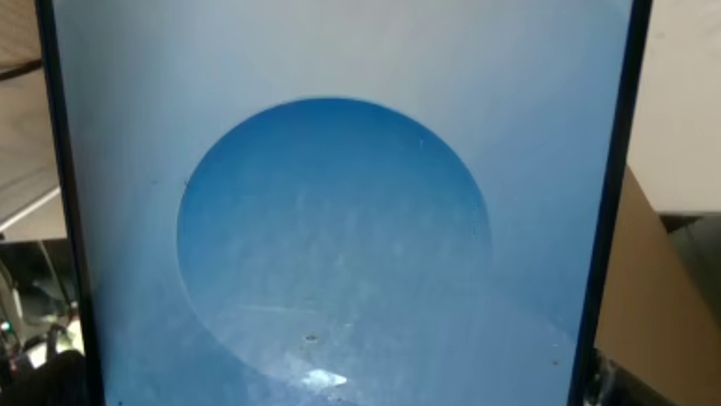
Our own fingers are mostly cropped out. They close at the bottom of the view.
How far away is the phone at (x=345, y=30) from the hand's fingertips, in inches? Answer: around 2.2 inches
